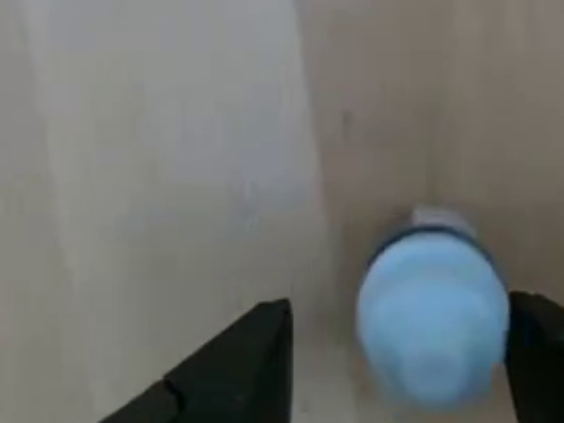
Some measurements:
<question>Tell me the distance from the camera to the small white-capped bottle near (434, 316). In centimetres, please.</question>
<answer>7.9</answer>
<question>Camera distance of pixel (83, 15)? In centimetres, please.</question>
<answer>11.0</answer>
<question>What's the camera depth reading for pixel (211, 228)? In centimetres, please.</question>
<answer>11.0</answer>
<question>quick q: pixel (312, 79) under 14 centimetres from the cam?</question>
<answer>Yes.</answer>
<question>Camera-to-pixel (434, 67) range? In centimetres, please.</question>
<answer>10.0</answer>
